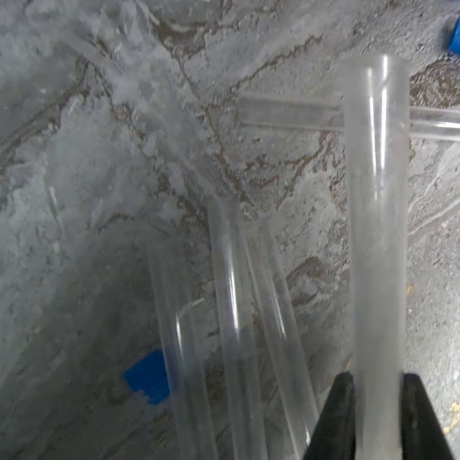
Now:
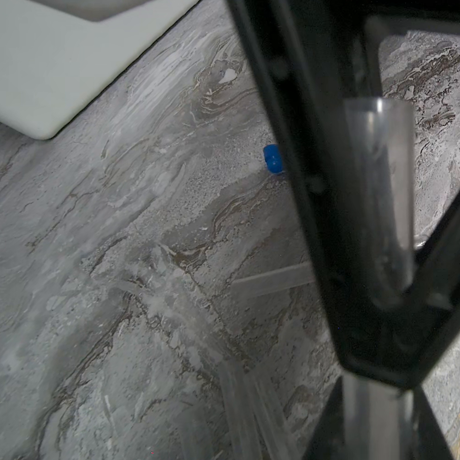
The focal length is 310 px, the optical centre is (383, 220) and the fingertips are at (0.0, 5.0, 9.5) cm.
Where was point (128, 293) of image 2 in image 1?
[84, 58]
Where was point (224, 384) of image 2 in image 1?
[213, 223]
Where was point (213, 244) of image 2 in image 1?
[217, 27]
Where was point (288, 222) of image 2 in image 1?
[335, 33]
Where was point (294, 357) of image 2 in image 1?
[311, 221]
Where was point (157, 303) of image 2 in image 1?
[127, 88]
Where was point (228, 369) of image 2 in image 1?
[221, 207]
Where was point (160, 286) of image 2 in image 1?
[133, 64]
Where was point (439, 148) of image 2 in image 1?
out of view
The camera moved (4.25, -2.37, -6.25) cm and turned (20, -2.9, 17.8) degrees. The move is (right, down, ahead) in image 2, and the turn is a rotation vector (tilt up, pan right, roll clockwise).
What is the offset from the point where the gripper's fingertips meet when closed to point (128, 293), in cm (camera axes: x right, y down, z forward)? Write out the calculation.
Same point in image 1: (84, 58)
Lens distortion: small, but non-square pixels can throw off triangulation
Depth ≈ 25.3 cm
Right of the camera ≈ -20.9 cm
Down from the camera ≈ 5.7 cm
Offset = (right, down, depth) - fingertips = (-20.9, 5.7, 25.3) - (0.0, 5.0, 9.5) = (-20.9, 0.7, 15.8) cm
Would closing now pinch that exact spot? no
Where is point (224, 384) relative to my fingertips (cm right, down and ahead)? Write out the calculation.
Same point in image 1: (213, 223)
Lens distortion: small
Without the rotation = (213, 223) rotated by (-20, 2.9, -17.8) degrees = (245, 388)
Disparity in x = 245 - 224 = 21 px
Pixels from centre = 245 - 383 = -138 px
Depth = (focal length · move right - pixels from centre · move ahead) / disparity = (310 · 4.25 - (-138) · (-6.25)) / 21 = (1317.5 - 862.5) / 21 = 455 / 21 = 21.7 cm
Right of the camera ≈ -11.1 cm
Down from the camera ≈ 10.8 cm
Offset = (right, down, depth) - fingertips = (-11.1, 10.8, 21.7) - (0.0, 5.0, 9.5) = (-11.1, 5.8, 12.2) cm
Would closing now pinch that exact spot? no
